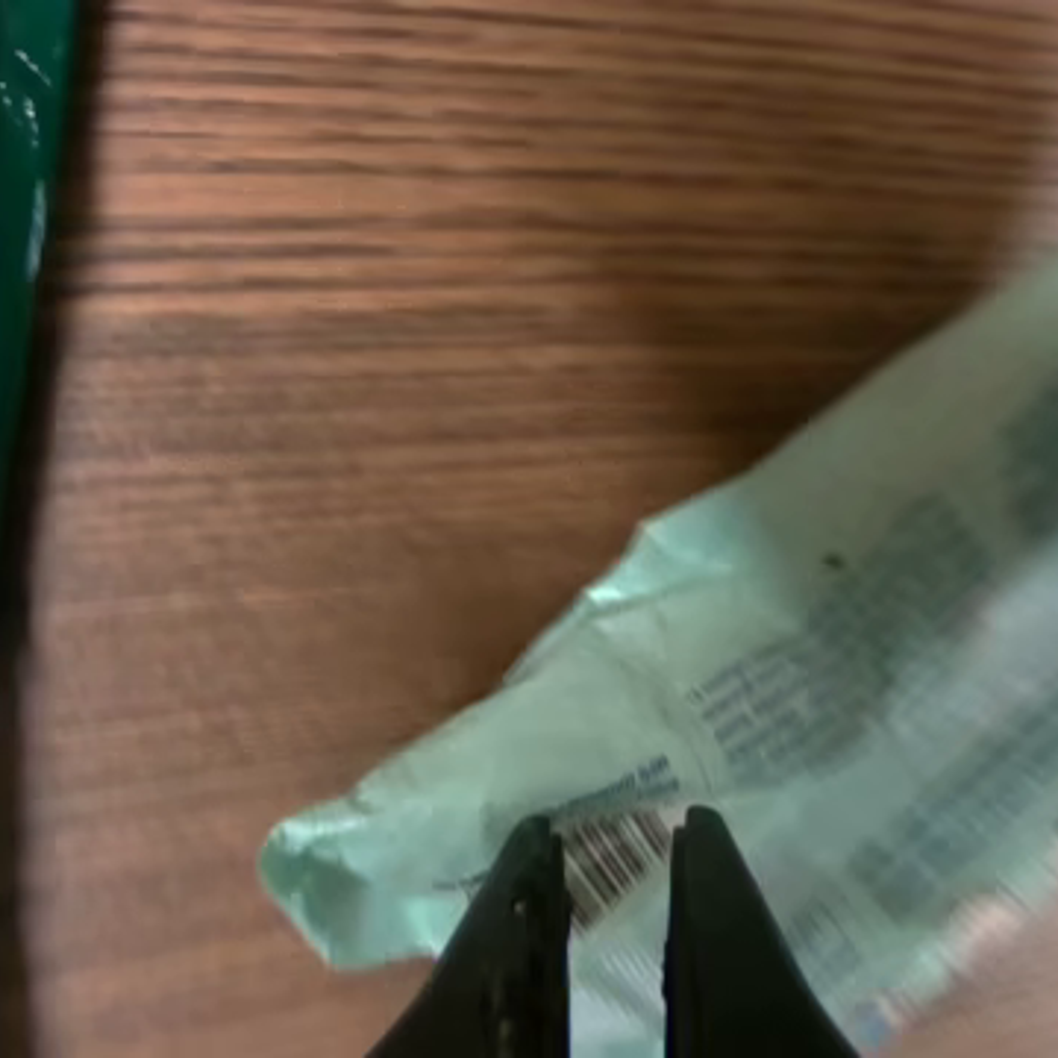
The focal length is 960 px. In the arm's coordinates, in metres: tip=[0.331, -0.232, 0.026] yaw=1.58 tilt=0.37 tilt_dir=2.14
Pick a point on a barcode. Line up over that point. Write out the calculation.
Barcode: pixel (615, 847)
Where the gripper would land: (613, 867)
Gap right in the picture ~ 0.001 m
Gap up in the picture ~ 0.003 m
Picture right, in the arm's axes = (cos(yaw), sin(yaw)) = (cos(1.58), sin(1.58)) = (-0.009, 1.000)
Picture up, in the arm's axes = (-sin(yaw), cos(yaw)) = (-1.000, -0.009)
Move = gap right * picture right + gap up * picture up = 0.001 * (-0.009, 1.000) + 0.003 * (-1.000, -0.009) = (-0.003, 0.001) m
Target = tip + move = (0.331, -0.232) + (-0.003, 0.001) = (0.328, -0.231) m
Length of the move = sqrt((-0.003)**2 + 0.001**2) = 0.003 m
Lined up to begin with (within 0.02 m)? 0.003 < 0.02, so yes
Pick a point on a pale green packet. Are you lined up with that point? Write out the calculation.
Pale green packet: pixel (886, 650)
Where the gripper would land: (613, 867)
Gap right in the picture ~ 0.031 m
Gap up in the picture ~ 0.020 m
Picture right, in the arm's axes = (cos(yaw), sin(yaw)) = (cos(1.58), sin(1.58)) = (-0.009, 1.000)
Picture up, in the arm's axes = (-sin(yaw), cos(yaw)) = (-1.000, -0.009)
Move = gap right * picture right + gap up * picture up = 0.031 * (-0.009, 1.000) + 0.020 * (-1.000, -0.009) = (-0.020, 0.031) m
Target = tip + move = (0.331, -0.232) + (-0.020, 0.031) = (0.311, -0.201) m
Length of the move = sqrt((-0.020)**2 + 0.031**2) = 0.037 m
Lined up (within 0.02 m)? 0.037 >= 0.02, so no
